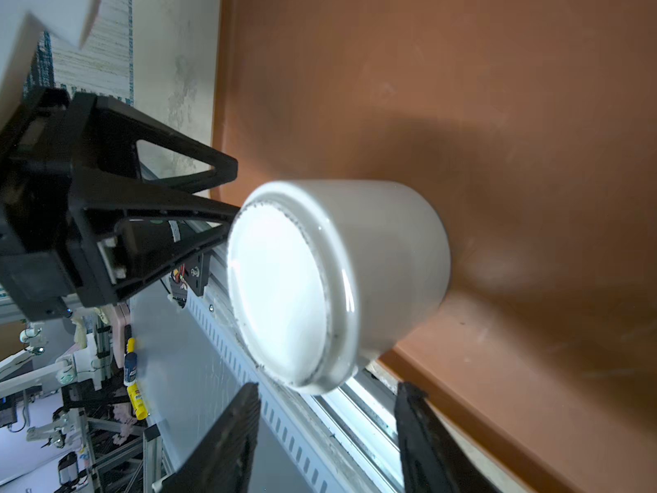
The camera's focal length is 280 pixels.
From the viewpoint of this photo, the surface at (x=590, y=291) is 10.6cm away.
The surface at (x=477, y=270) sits 13.2cm from the camera.
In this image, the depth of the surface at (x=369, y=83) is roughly 16.1cm.
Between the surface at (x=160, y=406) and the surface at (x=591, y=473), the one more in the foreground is the surface at (x=591, y=473).
